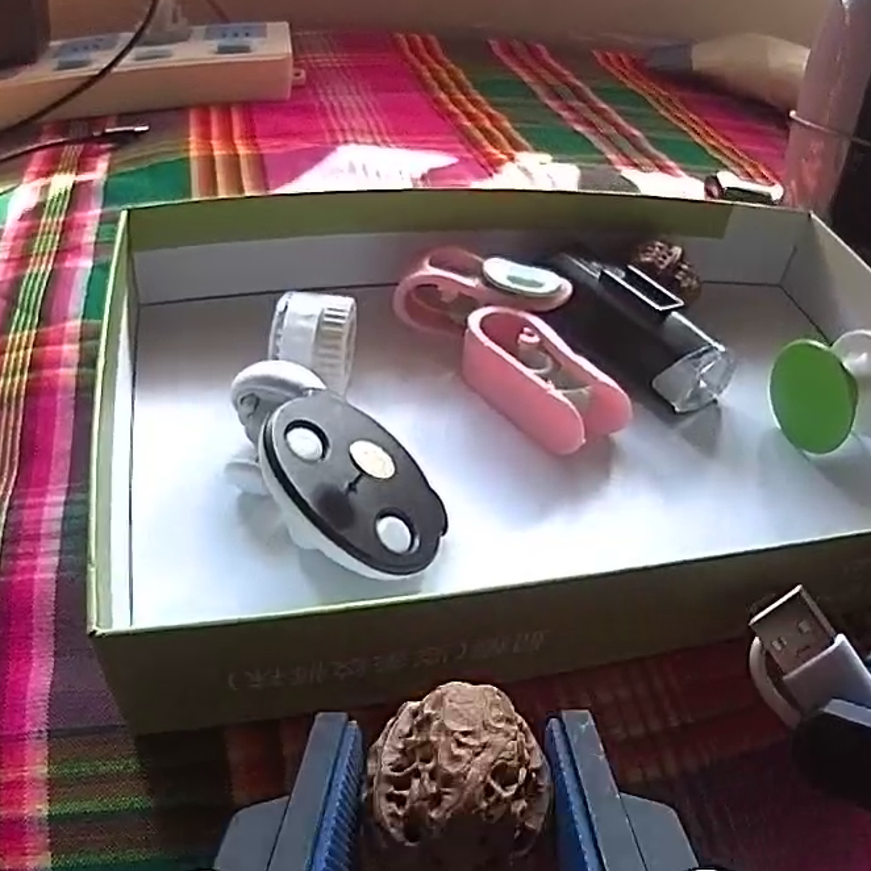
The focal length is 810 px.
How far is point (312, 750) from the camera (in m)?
0.11
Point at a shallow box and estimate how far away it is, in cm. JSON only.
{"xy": [542, 588], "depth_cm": 13.8}
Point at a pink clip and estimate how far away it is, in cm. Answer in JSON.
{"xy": [534, 380], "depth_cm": 20.1}
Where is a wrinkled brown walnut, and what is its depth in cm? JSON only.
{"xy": [462, 784], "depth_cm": 10.0}
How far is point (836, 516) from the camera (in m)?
0.21
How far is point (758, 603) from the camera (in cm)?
16.6
